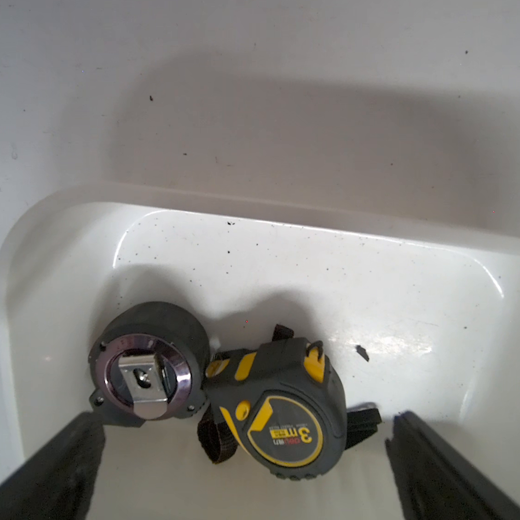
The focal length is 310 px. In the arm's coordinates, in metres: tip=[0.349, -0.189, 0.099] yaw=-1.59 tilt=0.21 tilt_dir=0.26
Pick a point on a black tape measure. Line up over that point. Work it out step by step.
Black tape measure: pixel (274, 388)
Spot straight below the gripper: (255, 304)
Error right in the picture ≈ 0.010 m
Error up in the picture ≈ -0.020 m
Picture right, in the arm's axes = (cos(yaw), sin(yaw)) = (cos(-1.59), sin(-1.59)) = (-0.019, -1.000)
Picture up, in the arm's axes = (-sin(yaw), cos(yaw)) = (1.000, -0.019)
Move = error right × picture right + error up × picture up = 0.010 × (-0.019, -1.000) + (-0.020) × (1.000, -0.019) = (-0.020, -0.010) m
Goal = tip + move = (0.349, -0.189) + (-0.020, -0.010) = (0.329, -0.199) m
Distance to move = √((-0.020)² + (-0.010)²) = 0.022 m
Lined up before moving (within 0.02 m)? 0.022 ≥ 0.02, so no
